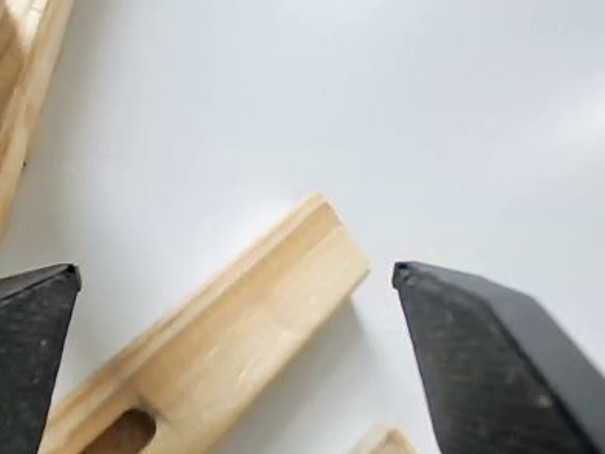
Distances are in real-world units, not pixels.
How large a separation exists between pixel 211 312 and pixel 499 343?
0.071 meters

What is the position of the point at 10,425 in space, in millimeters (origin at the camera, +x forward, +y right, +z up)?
(67, -45, -30)

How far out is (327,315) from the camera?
0.134 m

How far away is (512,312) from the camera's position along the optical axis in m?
0.071

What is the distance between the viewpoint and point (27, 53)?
0.112 m

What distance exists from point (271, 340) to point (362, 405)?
0.148 ft

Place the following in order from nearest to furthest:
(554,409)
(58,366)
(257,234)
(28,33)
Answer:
1. (554,409)
2. (58,366)
3. (28,33)
4. (257,234)

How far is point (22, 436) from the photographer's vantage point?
0.071 metres

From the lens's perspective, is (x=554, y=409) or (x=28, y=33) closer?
(x=554, y=409)

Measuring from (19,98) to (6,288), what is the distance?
5.8cm

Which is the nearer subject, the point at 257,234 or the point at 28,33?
the point at 28,33

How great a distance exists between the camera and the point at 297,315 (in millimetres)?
129

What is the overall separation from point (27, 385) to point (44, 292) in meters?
0.017

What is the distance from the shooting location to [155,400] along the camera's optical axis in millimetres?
103

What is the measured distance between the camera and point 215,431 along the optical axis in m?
0.106

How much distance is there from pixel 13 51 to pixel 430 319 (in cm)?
11.4

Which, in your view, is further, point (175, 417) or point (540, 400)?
point (175, 417)

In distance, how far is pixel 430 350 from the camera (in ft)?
0.293

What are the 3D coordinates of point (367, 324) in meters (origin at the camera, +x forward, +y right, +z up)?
(0.158, 0.021, -0.033)

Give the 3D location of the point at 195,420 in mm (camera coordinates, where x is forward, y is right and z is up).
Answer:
(105, -25, -45)

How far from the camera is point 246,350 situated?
4.63 inches

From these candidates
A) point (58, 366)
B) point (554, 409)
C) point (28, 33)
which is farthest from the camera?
point (28, 33)

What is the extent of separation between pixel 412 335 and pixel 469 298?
2.5cm
